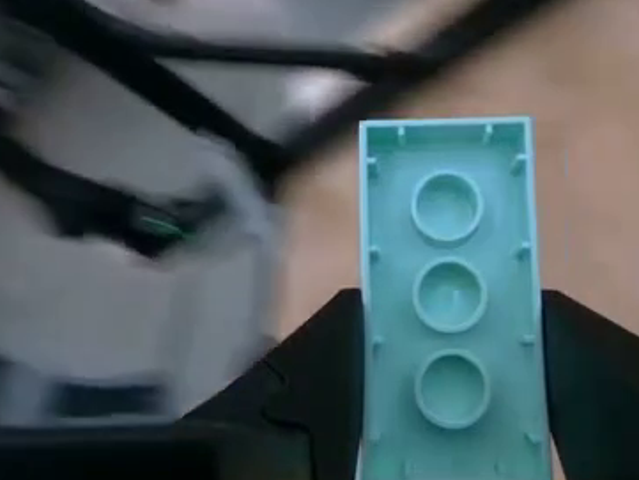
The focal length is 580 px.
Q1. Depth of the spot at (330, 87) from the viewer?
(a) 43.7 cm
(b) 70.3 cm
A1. b

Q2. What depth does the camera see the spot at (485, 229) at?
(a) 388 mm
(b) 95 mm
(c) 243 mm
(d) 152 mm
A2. b

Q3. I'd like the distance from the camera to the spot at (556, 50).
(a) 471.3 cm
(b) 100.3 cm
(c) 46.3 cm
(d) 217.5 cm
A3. c

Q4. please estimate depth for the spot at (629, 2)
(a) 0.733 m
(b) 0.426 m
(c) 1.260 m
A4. b

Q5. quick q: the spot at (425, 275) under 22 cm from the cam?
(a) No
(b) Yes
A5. b

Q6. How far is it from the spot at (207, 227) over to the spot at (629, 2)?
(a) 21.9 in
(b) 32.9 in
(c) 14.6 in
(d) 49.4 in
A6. a

